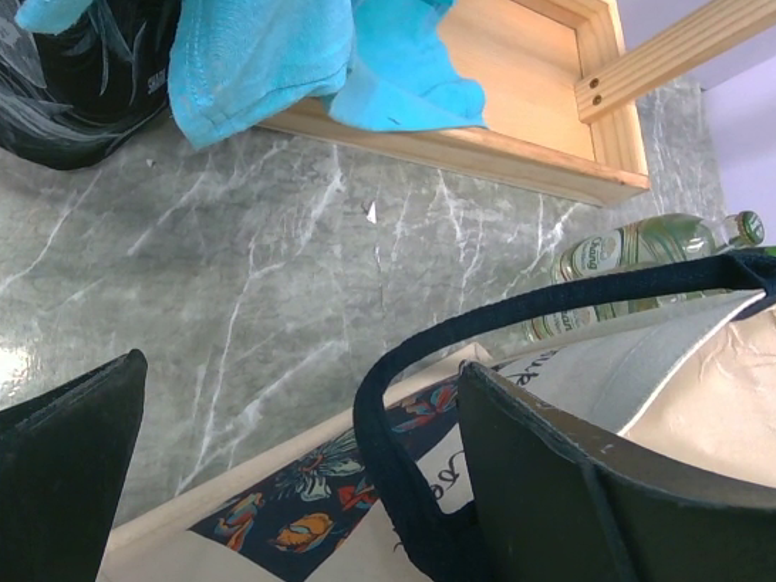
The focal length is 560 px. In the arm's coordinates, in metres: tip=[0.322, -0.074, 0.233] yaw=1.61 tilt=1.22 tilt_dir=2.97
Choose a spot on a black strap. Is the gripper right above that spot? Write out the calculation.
Black strap: pixel (375, 422)
Spot straight below the gripper: (132, 421)
Error right in the image ≈ 0.066 m
Error up in the image ≈ -0.007 m
Image right, in the arm's axes = (cos(yaw), sin(yaw)) = (cos(1.61), sin(1.61)) = (-0.039, 0.999)
Image up, in the arm's axes = (-sin(yaw), cos(yaw)) = (-0.999, -0.039)
Move = error right × image right + error up × image up = 0.066 × (-0.039, 0.999) + (-0.007) × (-0.999, -0.039) = (0.004, 0.066) m
New position = tip + move = (0.322, -0.074) + (0.004, 0.066) = (0.326, -0.008) m
Distance to move = √(0.004² + 0.066²) = 0.066 m
Lined up (within 0.02 m)? 0.066 ≥ 0.02, so no
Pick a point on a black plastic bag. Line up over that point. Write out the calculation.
Black plastic bag: pixel (39, 58)
Spot straight below the gripper: (132, 421)
Error right in the image ≈ -0.076 m
Error up in the image ≈ 0.123 m
Image right, in the arm's axes = (cos(yaw), sin(yaw)) = (cos(1.61), sin(1.61)) = (-0.039, 0.999)
Image up, in the arm's axes = (-sin(yaw), cos(yaw)) = (-0.999, -0.039)
Move = error right × image right + error up × image up = -0.076 × (-0.039, 0.999) + 0.123 × (-0.999, -0.039) = (-0.120, -0.081) m
New position = tip + move = (0.322, -0.074) + (-0.120, -0.081) = (0.202, -0.155) m
Distance to move = √((-0.120)² + (-0.081)²) = 0.145 m
Lined up already (within 0.02 m)? 0.145 ≥ 0.02, so no
